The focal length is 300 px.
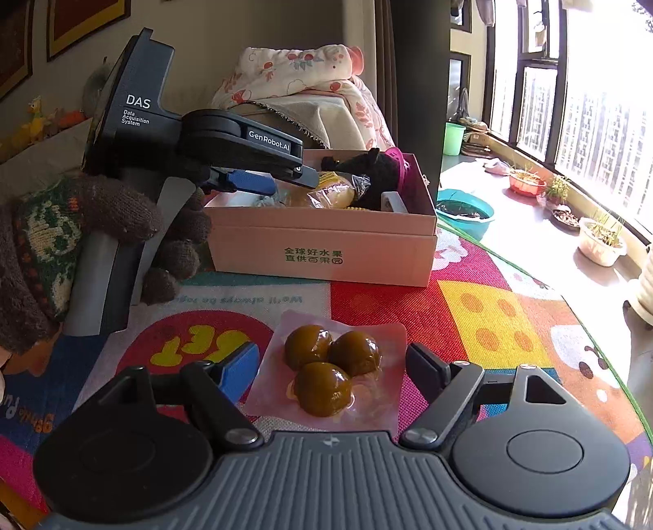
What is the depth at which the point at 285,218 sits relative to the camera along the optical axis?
23.8cm

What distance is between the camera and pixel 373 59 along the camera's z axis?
695mm

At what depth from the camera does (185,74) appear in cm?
105.4

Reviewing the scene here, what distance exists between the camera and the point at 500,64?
2.378 meters

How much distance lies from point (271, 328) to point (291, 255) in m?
0.067

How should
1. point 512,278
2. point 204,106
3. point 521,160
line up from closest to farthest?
point 512,278 → point 204,106 → point 521,160

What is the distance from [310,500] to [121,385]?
6.8cm

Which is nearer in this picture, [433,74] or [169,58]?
[169,58]

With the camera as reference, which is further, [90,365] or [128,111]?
[90,365]

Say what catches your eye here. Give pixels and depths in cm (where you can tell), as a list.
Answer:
- colourful play mat (490,318): 23.2 cm
- teal basin (465,214)
- pink cardboard box (323,245): 24.7 cm
- bread packet (331,194): 27.5 cm

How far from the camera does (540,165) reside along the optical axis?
2009mm

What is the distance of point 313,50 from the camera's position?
0.502m

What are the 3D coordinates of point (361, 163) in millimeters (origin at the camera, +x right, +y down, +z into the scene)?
(34, -127, 329)

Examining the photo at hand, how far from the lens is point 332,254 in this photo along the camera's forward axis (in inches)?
9.85

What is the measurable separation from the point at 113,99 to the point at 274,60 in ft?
1.741

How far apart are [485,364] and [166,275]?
22.2 cm

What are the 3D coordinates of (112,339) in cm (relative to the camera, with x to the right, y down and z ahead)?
(-18.9, 5.6, 20.8)

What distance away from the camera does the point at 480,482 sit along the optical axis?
4.0 centimetres
